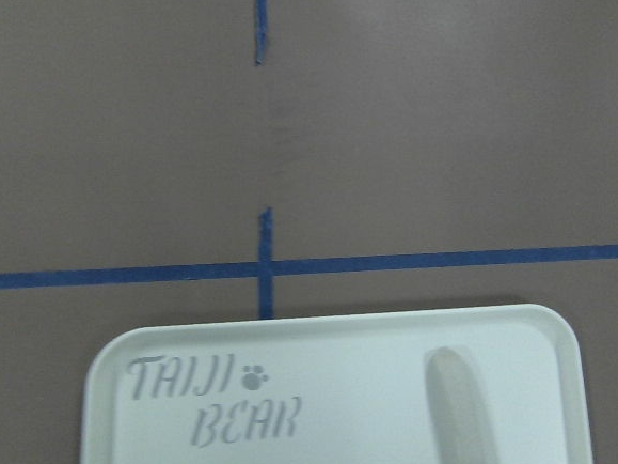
Q1. What's the depth to the point at 581,314?
Options: 72.9 centimetres | 34.1 centimetres | 49.9 centimetres | 106.6 centimetres
A1. 34.1 centimetres

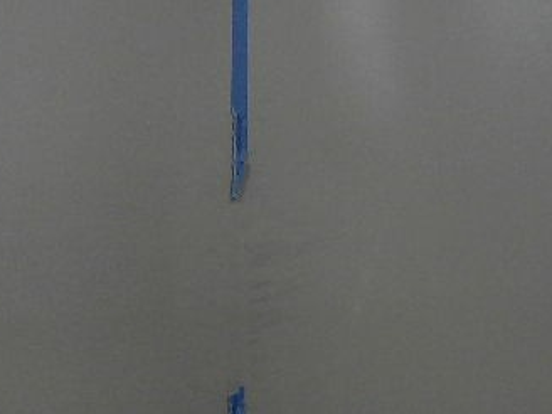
Q2. What's the depth to the point at 2,96?
Options: 11.6 centimetres | 48.7 centimetres | 23.8 centimetres | 99.9 centimetres
A2. 48.7 centimetres

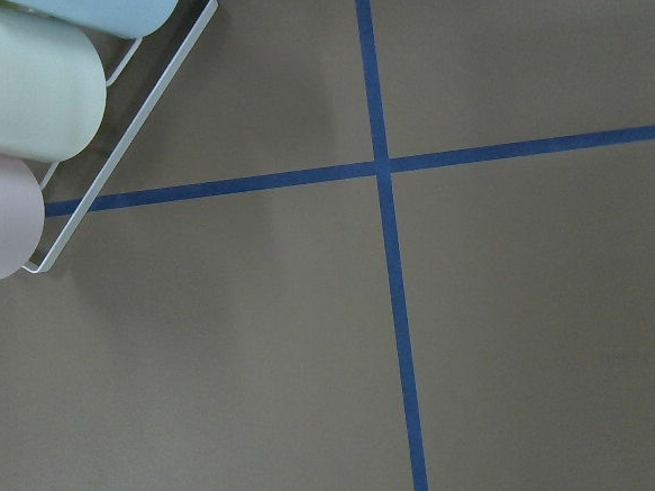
Q3. What's the depth to the point at 315,123?
Options: 36.3 centimetres | 67.7 centimetres
A3. 36.3 centimetres

